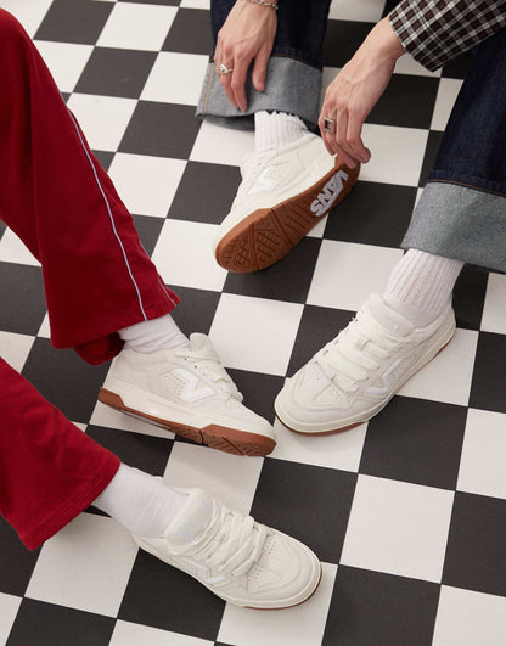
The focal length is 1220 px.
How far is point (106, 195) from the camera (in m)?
1.635
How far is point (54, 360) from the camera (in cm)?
194.2
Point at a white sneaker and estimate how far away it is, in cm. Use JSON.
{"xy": [236, 555], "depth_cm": 165.1}
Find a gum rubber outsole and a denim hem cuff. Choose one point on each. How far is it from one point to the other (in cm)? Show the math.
Gum rubber outsole: at (200, 434), depth ≈ 175.6 cm
Denim hem cuff: at (276, 95), depth ≈ 200.8 cm
Difference in the image plane ≈ 54.9 cm
Depth difference = 200.8 - 175.6 = 25.2 cm
Distance = √(difference in the image plane² + depth difference²) = √(54.9² + 25.2²) = 60.4 cm
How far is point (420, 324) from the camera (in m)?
1.786
